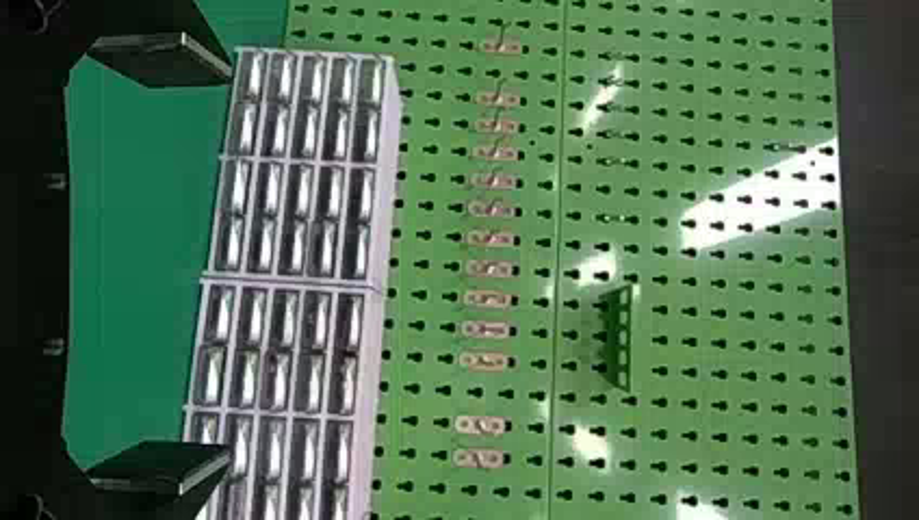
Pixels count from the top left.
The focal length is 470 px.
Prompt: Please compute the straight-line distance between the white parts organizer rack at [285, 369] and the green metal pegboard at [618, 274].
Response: 0.532 m

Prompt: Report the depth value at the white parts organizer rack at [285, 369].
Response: 0.590 m

